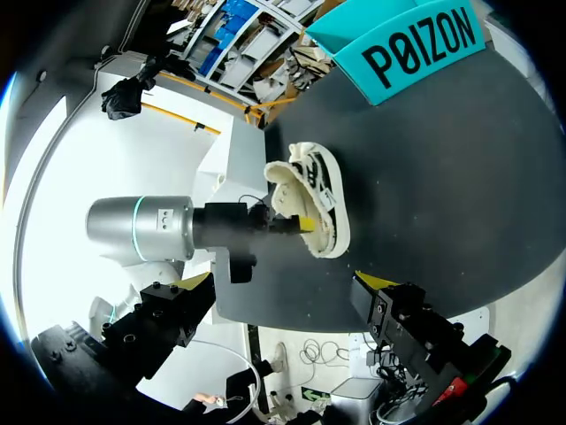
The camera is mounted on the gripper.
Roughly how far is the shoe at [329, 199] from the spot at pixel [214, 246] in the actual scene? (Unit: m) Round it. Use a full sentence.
The shoe at [329, 199] and the spot at pixel [214, 246] sit about 0.20 m from each other.
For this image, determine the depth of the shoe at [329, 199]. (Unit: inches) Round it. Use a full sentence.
The shoe at [329, 199] is at a depth of 12 in.
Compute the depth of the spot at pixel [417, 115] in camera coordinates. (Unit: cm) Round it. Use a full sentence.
The spot at pixel [417, 115] sits 25 cm from the camera.
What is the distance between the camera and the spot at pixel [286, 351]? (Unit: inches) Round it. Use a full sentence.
The depth of the spot at pixel [286, 351] is 49 in.
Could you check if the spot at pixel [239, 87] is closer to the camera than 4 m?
Yes.
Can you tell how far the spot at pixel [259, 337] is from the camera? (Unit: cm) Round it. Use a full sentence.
In camera coordinates, the spot at pixel [259, 337] has a depth of 154 cm.
